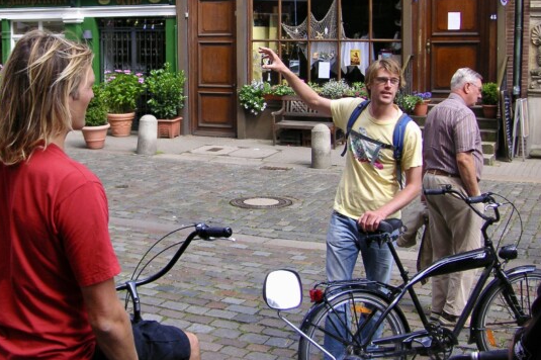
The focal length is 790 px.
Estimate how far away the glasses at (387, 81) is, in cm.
439.3
